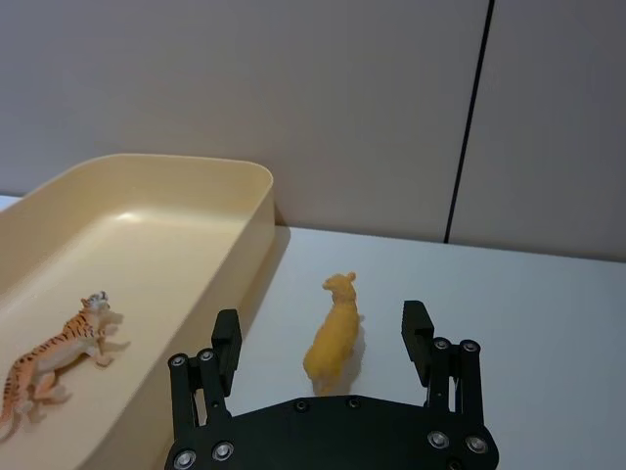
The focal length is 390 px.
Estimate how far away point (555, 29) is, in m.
0.285
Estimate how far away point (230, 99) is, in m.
0.393
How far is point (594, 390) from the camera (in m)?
0.290
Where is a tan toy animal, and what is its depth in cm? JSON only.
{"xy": [335, 337], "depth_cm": 27.4}
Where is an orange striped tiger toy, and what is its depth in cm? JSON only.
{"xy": [83, 333], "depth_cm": 32.2}
